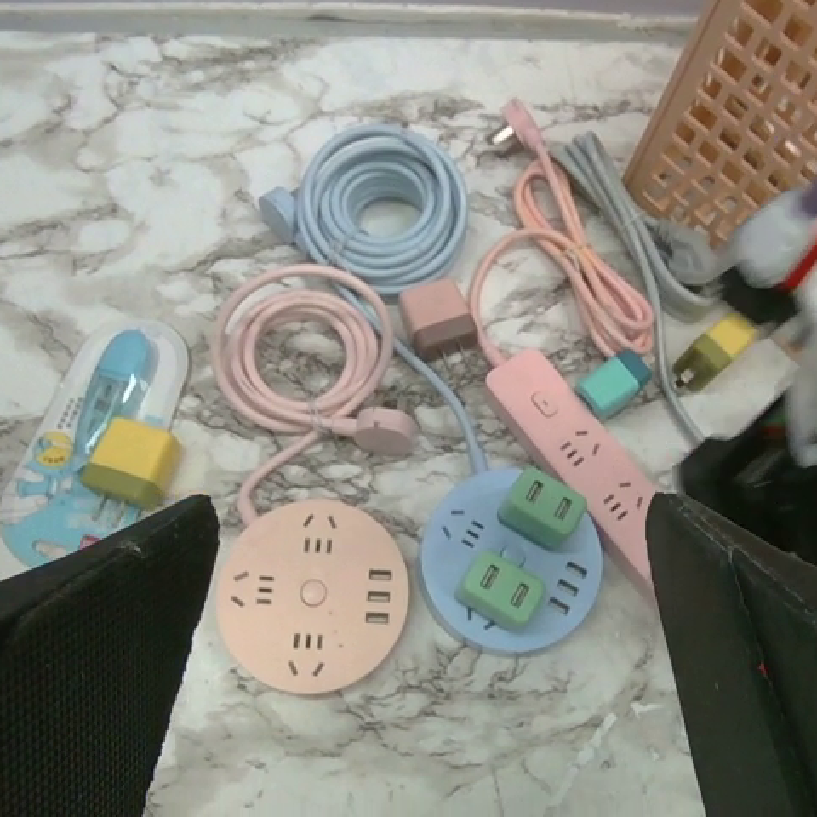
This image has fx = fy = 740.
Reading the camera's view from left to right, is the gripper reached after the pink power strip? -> no
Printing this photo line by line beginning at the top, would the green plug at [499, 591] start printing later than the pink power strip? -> yes
